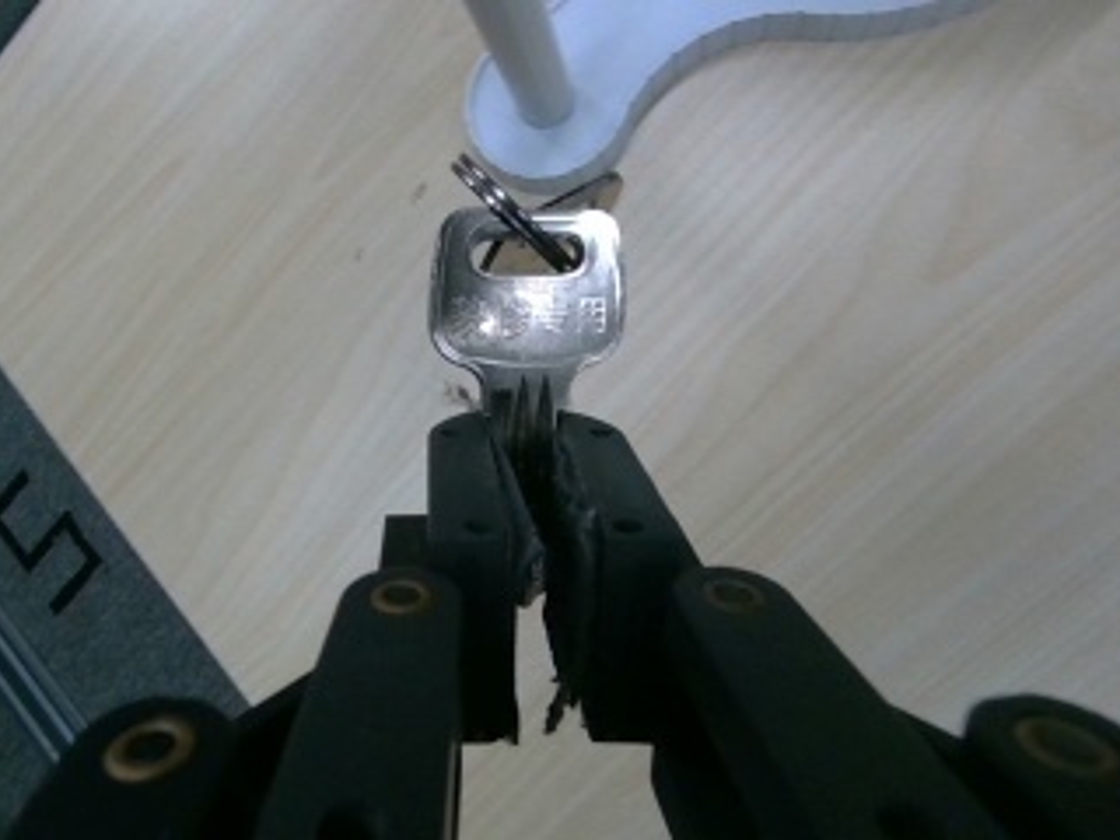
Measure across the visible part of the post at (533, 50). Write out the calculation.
Physical size: about 1.8 cm
Edges: (497, 69), (554, 41)
Size in the image = sqrt((554 - 497)^2 + (69 - 41)^2) = 64 px
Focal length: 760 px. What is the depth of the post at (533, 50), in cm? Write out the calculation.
Distance = focal length * physical size / size in the image = 760 * 1.8 / 64 = 21.4 cm
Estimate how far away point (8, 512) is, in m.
1.120
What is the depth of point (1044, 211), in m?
0.233
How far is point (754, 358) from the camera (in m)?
0.255
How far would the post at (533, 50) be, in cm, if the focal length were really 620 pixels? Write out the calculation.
Distance = focal length * physical size / size in the image = 620 * 1.8 / 64 = 17.4 cm
